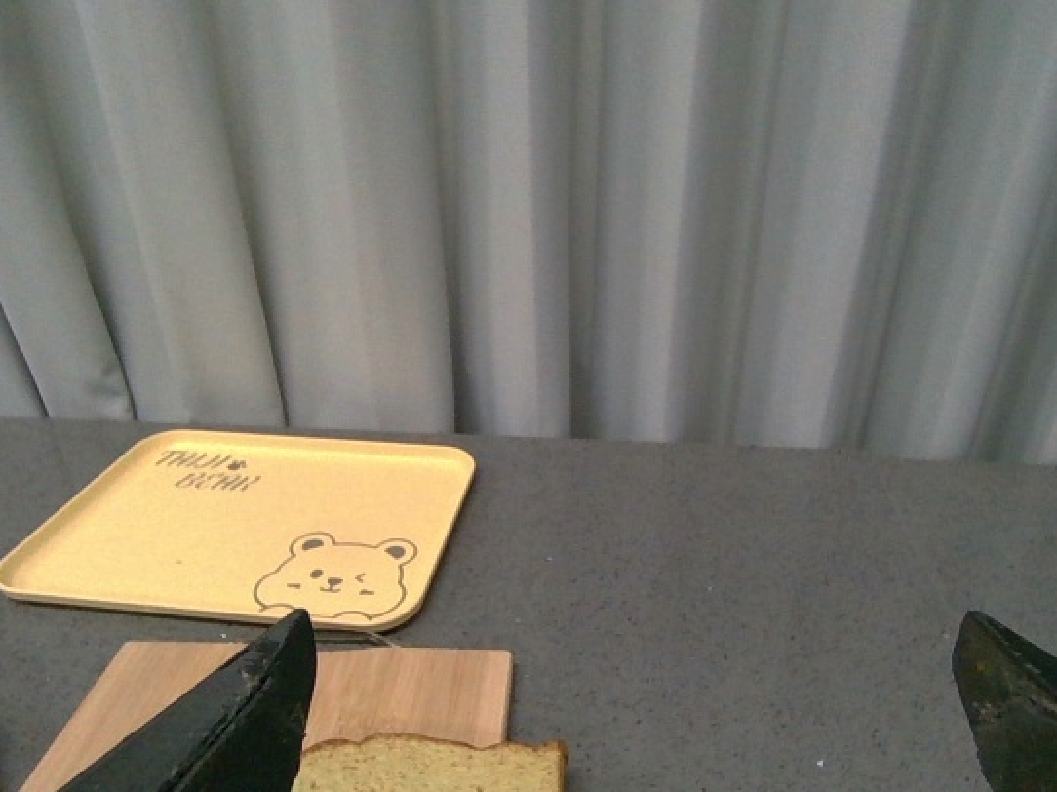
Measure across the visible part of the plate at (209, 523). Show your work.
Actual span ≈ 30.4 cm
Edge pixels: (55, 514), (444, 540)
Span in the image = √((444 - 55)² + (540 - 514)²) = 390 px
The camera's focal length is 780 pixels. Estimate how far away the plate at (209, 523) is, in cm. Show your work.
Distance from the camera = focal length × actual span / span in the image = 780 × 30.4 / 390 = 60.8 cm
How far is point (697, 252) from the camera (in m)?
0.651
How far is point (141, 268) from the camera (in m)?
0.657
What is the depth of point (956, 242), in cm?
63.5
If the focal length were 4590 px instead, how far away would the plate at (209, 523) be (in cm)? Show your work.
Distance from the camera = focal length × actual span / span in the image = 4590 × 30.4 / 390 = 357.8 cm
